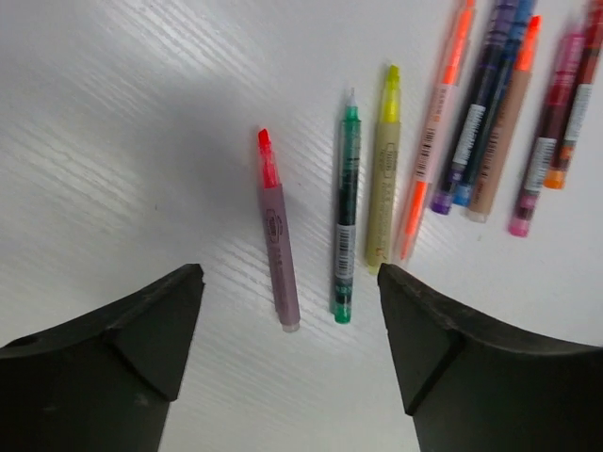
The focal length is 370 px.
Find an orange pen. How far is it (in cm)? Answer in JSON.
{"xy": [443, 101], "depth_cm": 17.8}
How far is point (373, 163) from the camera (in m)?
0.18
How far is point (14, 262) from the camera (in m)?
0.16
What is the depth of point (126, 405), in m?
0.09
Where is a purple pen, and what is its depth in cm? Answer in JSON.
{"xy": [273, 200], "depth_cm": 17.7}
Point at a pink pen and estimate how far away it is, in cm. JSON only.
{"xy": [556, 107], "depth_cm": 19.6}
